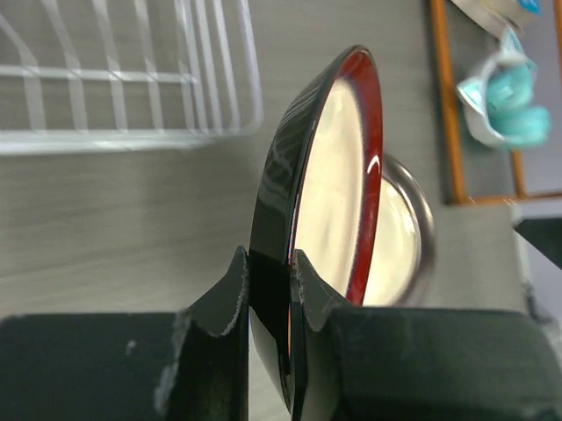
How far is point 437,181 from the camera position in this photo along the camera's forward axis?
0.514 metres

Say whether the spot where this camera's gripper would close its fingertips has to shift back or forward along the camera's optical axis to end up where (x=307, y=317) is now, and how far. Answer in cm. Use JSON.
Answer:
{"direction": "back", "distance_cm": 7.6}

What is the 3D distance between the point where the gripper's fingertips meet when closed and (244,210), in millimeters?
217

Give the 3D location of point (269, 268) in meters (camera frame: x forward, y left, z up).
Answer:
(0.120, 0.004, -0.020)

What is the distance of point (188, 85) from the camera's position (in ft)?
1.128

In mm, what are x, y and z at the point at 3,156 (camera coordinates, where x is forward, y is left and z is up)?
(269, 219, 44)

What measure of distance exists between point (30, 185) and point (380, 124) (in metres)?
0.279

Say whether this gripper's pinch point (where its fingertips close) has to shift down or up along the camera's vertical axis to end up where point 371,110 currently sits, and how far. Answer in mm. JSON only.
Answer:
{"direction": "up", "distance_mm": 88}

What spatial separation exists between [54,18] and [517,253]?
72.9 centimetres

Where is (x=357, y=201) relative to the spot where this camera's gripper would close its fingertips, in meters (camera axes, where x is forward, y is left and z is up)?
(0.118, -0.062, 0.027)

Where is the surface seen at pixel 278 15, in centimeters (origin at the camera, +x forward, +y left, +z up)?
(40.2, 0.4, 23.2)

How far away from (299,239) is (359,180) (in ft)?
0.318

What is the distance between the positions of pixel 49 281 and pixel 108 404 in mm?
305

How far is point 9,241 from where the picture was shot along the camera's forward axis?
0.872 ft

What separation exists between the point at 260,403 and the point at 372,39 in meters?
0.476

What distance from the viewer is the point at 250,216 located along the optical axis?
1.199ft

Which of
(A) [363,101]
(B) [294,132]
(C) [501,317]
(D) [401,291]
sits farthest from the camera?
(D) [401,291]

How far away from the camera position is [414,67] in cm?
50.9

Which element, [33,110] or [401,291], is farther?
[401,291]

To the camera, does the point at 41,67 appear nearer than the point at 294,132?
No

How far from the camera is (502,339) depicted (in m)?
0.033

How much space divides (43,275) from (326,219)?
0.231 m

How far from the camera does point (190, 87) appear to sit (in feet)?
1.132

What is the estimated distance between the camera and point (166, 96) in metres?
0.333

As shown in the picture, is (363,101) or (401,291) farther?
(401,291)

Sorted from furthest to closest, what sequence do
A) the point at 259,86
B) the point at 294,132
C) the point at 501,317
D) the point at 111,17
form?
the point at 259,86, the point at 111,17, the point at 294,132, the point at 501,317

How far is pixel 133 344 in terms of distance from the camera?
0.032 meters
